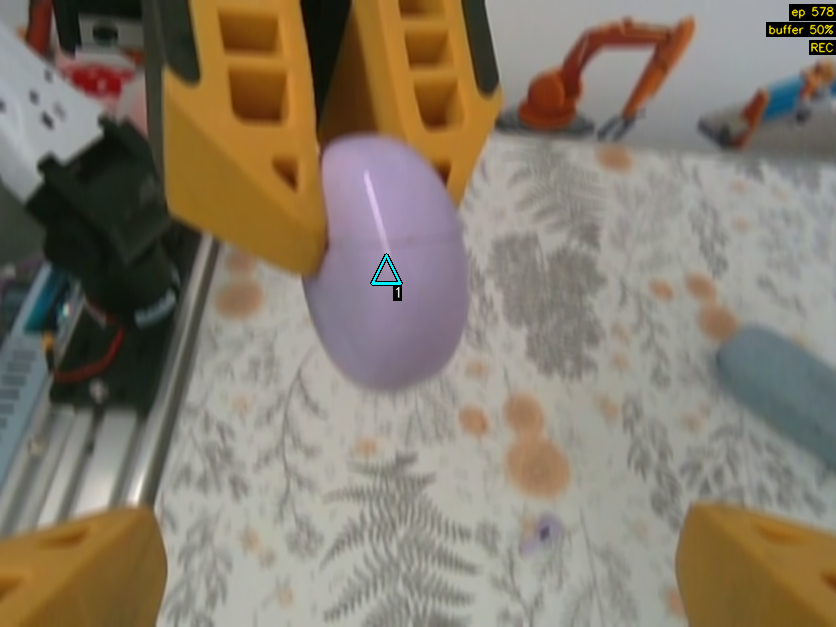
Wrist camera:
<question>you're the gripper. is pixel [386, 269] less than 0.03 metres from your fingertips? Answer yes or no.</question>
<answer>No.</answer>
